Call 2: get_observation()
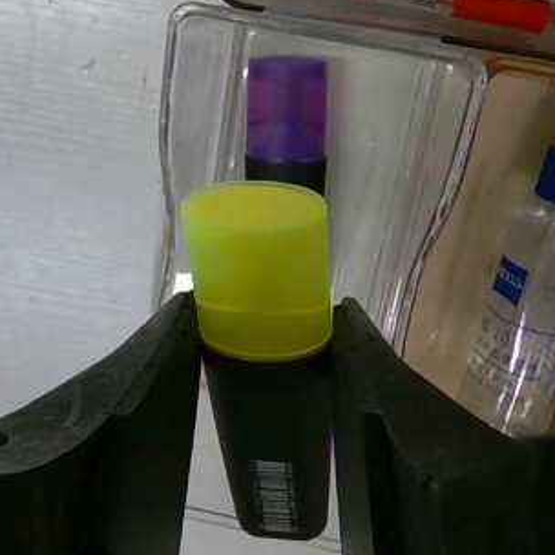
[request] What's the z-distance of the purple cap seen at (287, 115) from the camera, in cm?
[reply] 22.8
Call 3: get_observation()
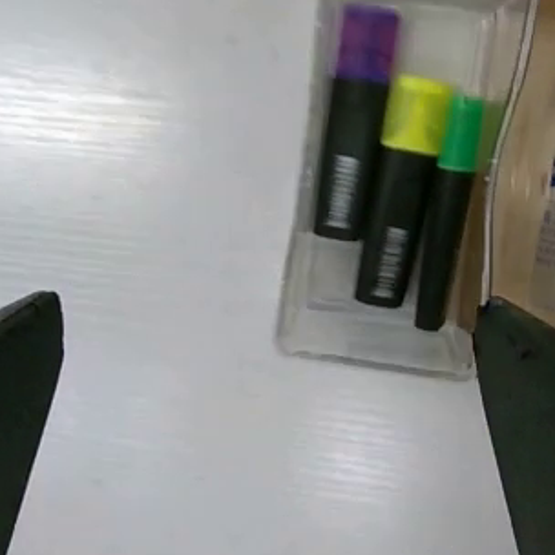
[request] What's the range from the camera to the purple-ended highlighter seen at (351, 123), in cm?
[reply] 31.9
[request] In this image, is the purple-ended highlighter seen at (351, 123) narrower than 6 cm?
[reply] yes
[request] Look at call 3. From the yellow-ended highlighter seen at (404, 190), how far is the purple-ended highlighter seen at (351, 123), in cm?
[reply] 3.8
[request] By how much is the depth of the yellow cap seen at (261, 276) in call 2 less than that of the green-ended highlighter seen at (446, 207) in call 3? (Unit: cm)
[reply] 18.8
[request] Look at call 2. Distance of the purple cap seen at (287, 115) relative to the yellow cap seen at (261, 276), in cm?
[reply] 10.8
